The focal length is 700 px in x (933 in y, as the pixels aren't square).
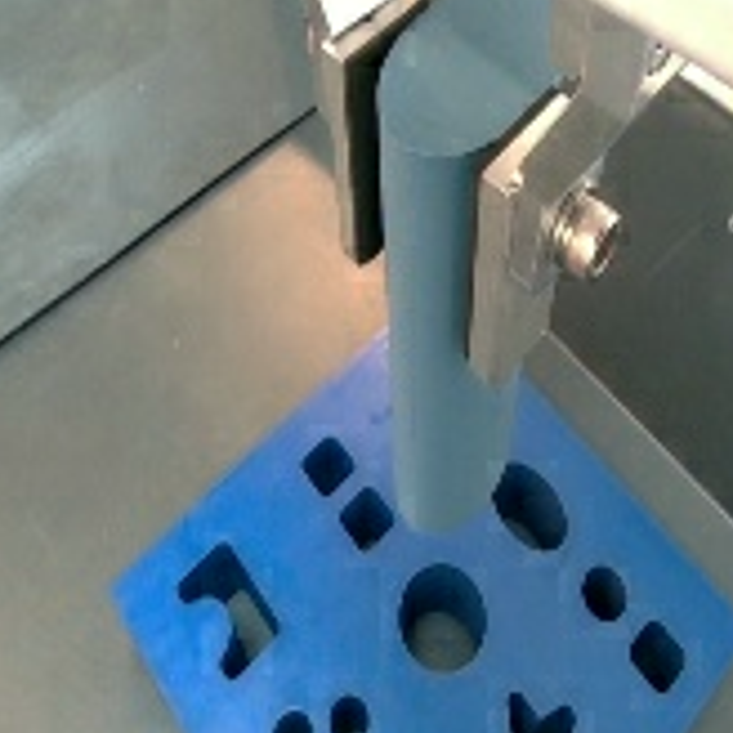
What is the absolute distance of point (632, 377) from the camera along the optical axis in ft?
1.43

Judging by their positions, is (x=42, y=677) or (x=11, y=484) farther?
(x=11, y=484)

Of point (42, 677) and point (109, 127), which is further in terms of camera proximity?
point (109, 127)

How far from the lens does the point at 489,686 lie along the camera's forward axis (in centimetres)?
32.3

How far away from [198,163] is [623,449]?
0.35 metres

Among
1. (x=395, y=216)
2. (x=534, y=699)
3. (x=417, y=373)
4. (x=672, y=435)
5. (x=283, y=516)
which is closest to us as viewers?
(x=395, y=216)

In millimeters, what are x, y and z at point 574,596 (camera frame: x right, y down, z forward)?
(104, 87, 340)

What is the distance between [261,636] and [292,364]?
0.484 ft

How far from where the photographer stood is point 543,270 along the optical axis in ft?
0.38

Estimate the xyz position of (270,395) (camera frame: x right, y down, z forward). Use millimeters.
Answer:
(-63, 15, 463)

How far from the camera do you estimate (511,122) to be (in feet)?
0.38

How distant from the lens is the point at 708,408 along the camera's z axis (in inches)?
15.87

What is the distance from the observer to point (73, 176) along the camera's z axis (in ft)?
1.60

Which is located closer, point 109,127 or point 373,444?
point 373,444

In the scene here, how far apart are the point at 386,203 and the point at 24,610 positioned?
36.3 cm

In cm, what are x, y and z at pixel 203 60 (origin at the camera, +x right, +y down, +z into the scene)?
(-11.9, -16.8, 52.9)

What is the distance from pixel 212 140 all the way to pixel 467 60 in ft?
1.48

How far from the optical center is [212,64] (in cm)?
53.4

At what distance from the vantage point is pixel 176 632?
1.122ft

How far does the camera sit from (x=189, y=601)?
363 mm

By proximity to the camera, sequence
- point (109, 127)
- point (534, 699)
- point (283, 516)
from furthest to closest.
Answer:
point (109, 127), point (283, 516), point (534, 699)

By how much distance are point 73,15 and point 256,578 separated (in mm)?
292

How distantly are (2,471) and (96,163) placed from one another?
168 millimetres
